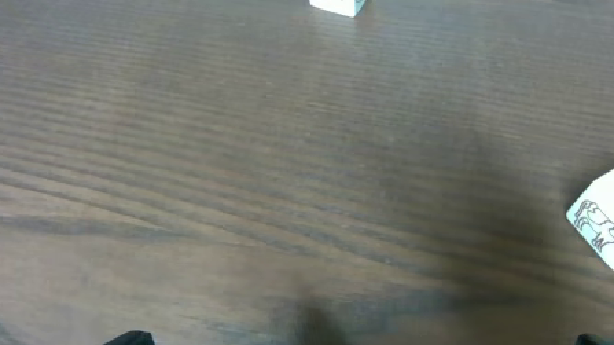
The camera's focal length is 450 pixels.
the spot at 559,4 further than 0.4 m from cam

no

the spot at 304,81 further than 0.4 m from cam

no

the spot at 219,150 further than 0.098 m from cam

yes

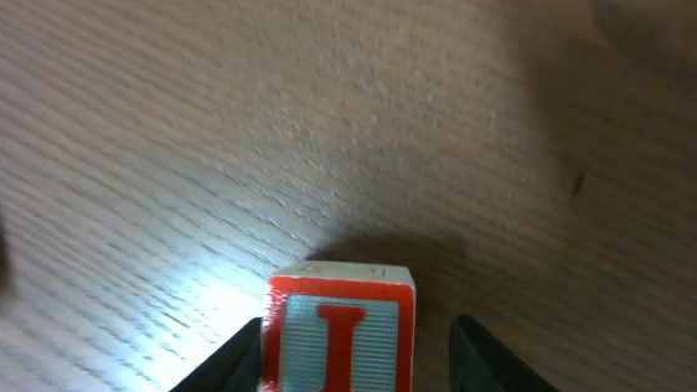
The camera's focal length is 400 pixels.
the spot at 295,125 further than 0.2 m from cam

no

the spot at 545,272 further than 0.13 m from cam

no

the spot at 76,87 further than 0.3 m from cam

no

